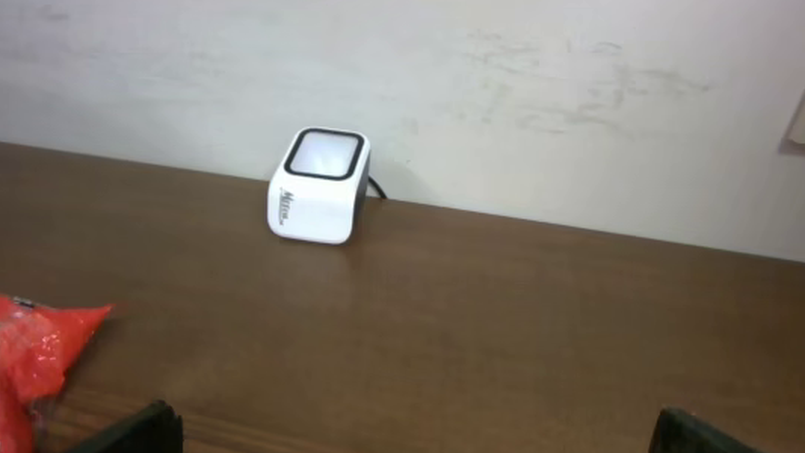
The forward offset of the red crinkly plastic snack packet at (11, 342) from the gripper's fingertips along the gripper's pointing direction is 16.1cm.
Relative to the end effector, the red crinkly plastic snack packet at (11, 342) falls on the left.
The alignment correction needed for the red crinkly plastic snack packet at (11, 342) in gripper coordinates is 23.5cm left and 9.4cm down.
